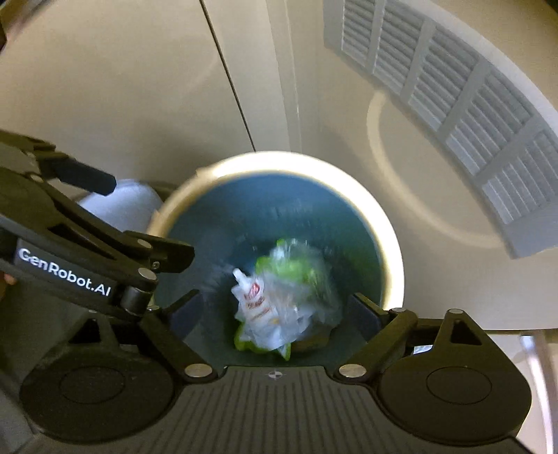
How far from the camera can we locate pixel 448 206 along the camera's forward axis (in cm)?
18.4

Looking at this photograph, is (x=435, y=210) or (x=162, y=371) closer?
(x=162, y=371)

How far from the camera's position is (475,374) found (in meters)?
0.04

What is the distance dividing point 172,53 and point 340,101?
0.19 metres

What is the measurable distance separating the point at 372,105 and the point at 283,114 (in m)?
0.22

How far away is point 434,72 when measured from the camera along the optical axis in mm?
119

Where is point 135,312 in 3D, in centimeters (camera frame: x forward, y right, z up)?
(7.4, -4.6, -2.4)

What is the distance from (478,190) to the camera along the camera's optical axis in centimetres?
14.2

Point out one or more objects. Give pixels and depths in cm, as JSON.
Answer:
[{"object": "white louvred panel", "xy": [453, 101], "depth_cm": 12.0}]

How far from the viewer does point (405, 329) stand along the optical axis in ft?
0.25

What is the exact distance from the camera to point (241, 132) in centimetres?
38.1

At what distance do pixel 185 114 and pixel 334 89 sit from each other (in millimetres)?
186

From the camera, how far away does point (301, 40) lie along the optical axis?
0.740 feet

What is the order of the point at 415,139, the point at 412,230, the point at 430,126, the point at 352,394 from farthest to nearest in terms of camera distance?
the point at 412,230
the point at 415,139
the point at 430,126
the point at 352,394

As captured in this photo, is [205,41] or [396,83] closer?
[396,83]

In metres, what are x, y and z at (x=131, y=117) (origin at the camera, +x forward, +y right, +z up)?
(0.249, -0.172, 0.141)

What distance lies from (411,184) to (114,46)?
0.32m

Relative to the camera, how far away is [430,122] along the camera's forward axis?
151 millimetres
